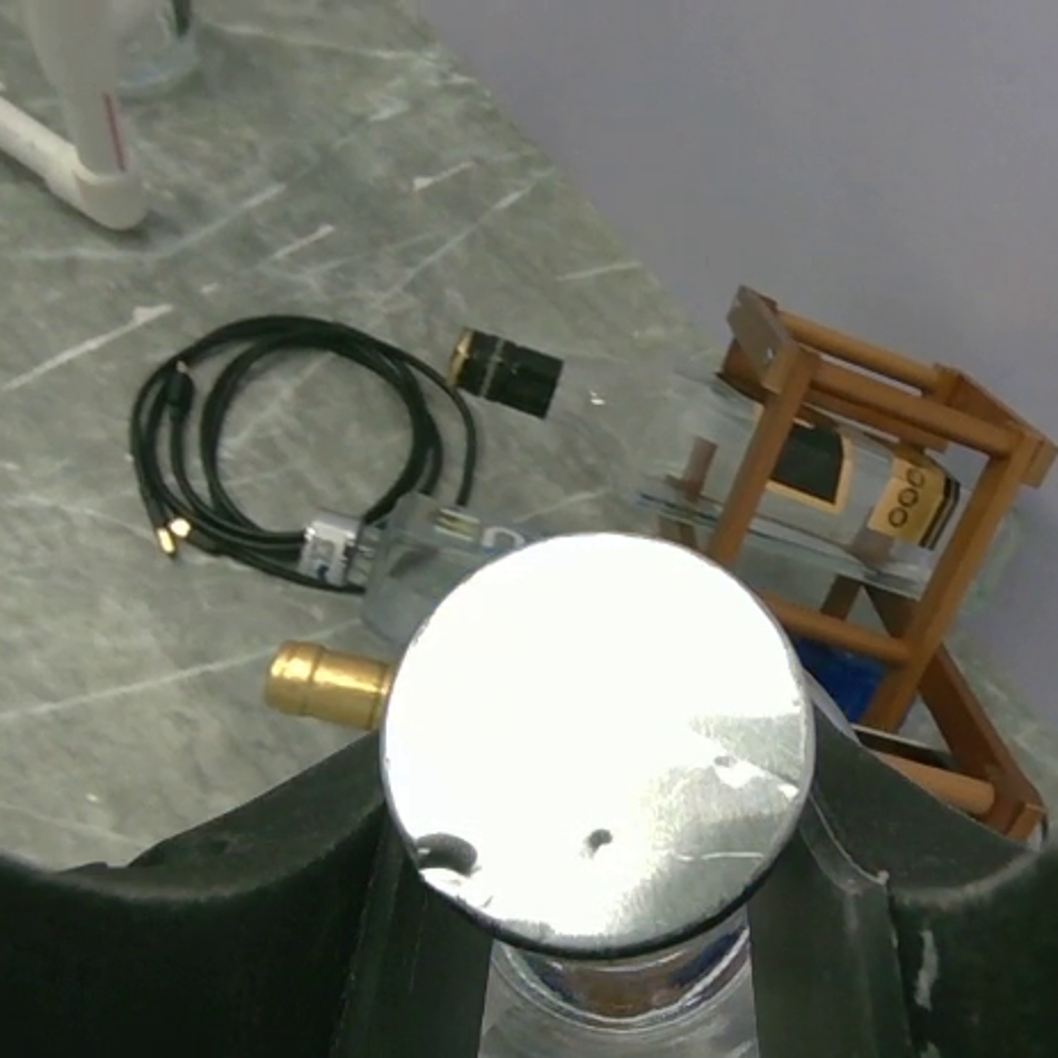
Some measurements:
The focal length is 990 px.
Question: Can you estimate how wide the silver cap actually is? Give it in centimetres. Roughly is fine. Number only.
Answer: 3

